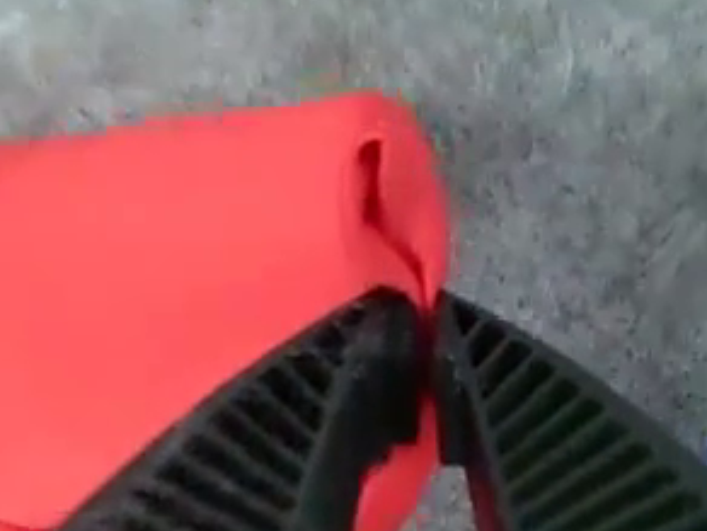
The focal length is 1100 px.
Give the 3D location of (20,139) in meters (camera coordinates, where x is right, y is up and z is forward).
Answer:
(-0.067, 0.026, 0.231)

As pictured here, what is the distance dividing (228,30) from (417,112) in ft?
0.137

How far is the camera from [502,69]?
0.709 feet

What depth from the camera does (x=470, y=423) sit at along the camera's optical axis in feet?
0.382

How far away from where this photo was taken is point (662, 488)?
99 mm

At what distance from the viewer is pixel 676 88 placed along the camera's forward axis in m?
0.210

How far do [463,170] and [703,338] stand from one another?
0.193 ft

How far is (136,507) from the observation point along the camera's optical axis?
0.100 meters

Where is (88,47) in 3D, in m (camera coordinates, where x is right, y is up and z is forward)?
(-0.054, 0.045, 0.229)

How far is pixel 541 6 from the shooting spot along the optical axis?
21.2 centimetres

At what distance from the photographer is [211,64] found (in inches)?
8.85

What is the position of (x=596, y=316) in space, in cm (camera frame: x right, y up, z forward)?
(4.9, -1.0, 22.0)

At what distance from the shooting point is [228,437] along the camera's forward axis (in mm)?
110

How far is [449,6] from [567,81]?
28 millimetres

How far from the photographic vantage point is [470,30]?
0.708ft

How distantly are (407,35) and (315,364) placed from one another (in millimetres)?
112
